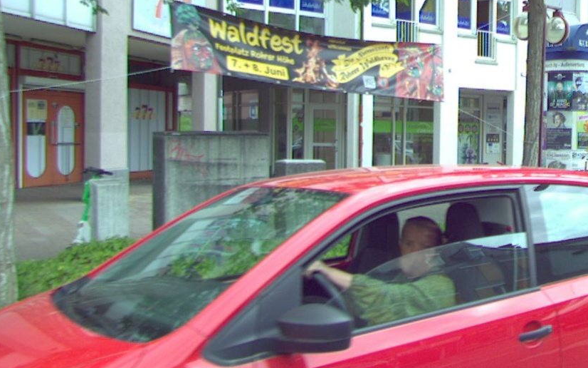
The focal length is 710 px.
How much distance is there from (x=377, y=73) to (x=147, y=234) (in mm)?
4235

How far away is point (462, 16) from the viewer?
25434 mm

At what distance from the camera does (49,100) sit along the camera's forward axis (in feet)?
59.0

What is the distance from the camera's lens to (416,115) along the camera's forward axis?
29371 millimetres

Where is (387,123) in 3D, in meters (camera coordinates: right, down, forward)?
(3.17, -1.94, 23.67)

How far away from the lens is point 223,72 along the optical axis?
21.0ft

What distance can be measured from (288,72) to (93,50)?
8864 mm

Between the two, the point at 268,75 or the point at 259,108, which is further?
the point at 259,108

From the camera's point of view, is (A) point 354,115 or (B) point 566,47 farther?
(A) point 354,115

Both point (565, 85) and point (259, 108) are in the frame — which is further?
point (259, 108)

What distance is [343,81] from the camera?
7013 millimetres

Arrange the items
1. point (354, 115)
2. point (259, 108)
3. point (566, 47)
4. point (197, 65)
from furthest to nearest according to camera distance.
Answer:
point (259, 108) > point (354, 115) > point (566, 47) > point (197, 65)

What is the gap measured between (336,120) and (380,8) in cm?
453

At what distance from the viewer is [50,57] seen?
17.9 meters

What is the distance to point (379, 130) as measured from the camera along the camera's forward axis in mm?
23512

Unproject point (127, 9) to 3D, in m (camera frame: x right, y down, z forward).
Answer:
(-3.37, -3.48, 15.32)

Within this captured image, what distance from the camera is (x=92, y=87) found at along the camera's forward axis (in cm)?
1471

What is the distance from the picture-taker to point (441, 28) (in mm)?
21254

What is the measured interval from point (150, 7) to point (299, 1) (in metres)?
5.33

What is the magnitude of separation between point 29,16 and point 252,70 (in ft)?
25.7

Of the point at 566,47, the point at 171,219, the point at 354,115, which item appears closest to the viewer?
the point at 171,219

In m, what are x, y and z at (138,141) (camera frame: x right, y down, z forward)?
(-4.21, -1.16, 20.67)

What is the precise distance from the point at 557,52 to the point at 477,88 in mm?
7940
